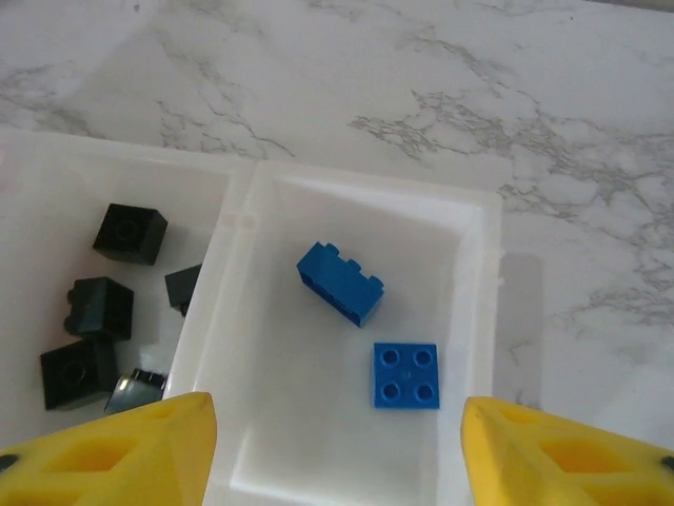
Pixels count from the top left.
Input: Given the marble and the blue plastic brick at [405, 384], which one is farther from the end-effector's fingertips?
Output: the marble
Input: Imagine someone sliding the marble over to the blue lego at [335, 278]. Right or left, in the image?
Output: left
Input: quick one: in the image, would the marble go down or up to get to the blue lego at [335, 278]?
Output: down
